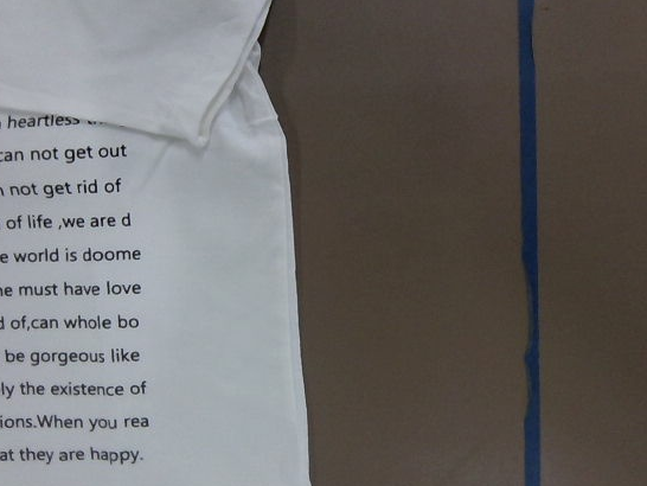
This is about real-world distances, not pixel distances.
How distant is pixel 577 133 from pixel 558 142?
1.2 centimetres

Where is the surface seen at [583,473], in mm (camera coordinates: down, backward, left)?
(131, -312, -148)

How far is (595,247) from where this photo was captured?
30.4cm

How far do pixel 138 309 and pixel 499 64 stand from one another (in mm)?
244

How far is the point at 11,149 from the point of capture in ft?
1.011

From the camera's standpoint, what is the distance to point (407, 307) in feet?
1.013

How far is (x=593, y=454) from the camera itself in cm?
31.1

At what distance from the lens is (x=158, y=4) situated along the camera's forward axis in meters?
0.301

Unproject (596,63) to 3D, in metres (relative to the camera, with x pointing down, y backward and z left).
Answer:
(-0.099, -0.300, -0.151)

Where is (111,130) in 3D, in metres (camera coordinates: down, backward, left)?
(-0.063, -0.306, 0.118)

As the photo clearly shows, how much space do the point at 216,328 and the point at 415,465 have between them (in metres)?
0.137

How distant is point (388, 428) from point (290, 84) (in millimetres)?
201

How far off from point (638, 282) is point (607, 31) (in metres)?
0.140

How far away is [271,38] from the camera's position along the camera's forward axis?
0.303m

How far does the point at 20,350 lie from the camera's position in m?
0.314

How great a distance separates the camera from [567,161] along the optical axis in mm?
303

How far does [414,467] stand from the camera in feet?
1.030

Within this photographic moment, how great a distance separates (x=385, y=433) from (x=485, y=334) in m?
0.079
